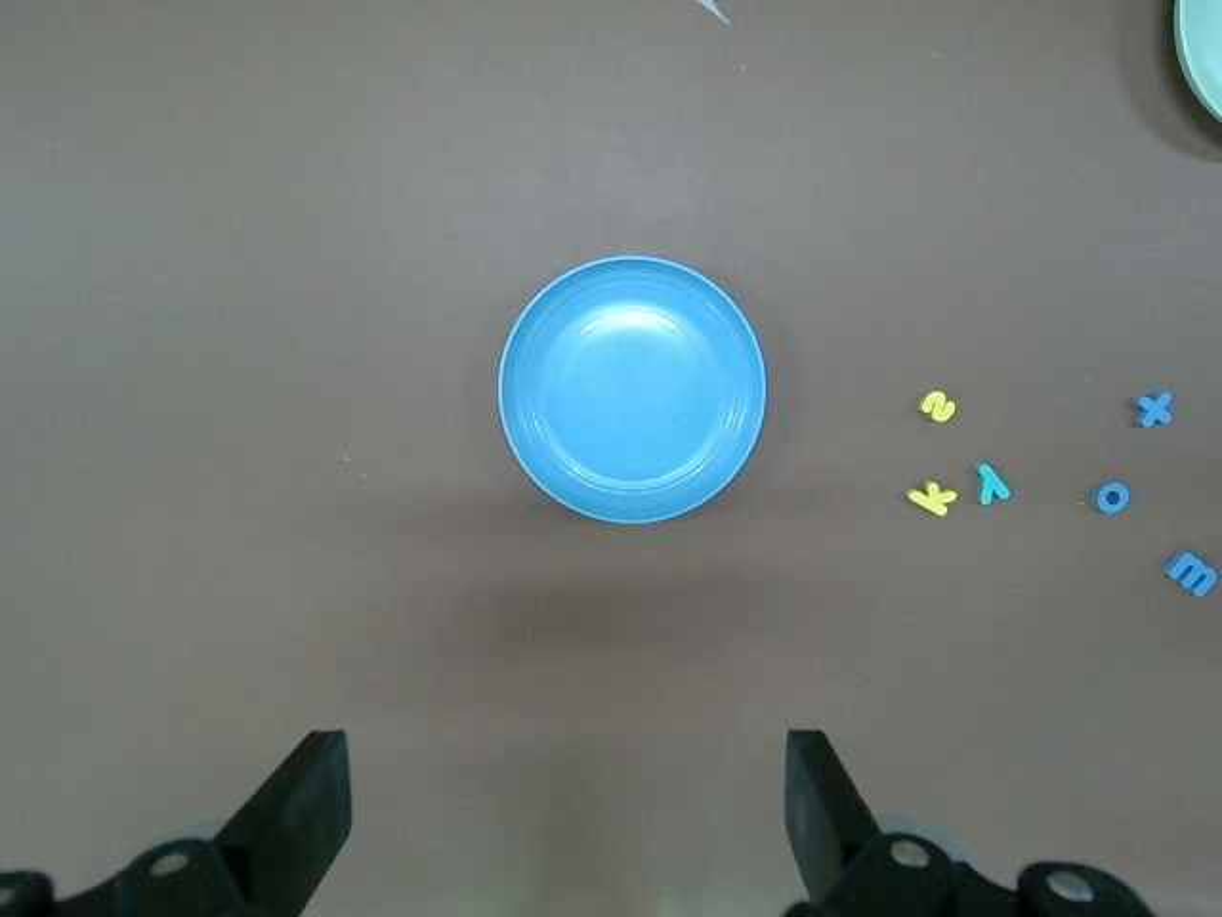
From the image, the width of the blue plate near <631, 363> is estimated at 19.6 cm.
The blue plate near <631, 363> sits 55.8 cm from the camera.
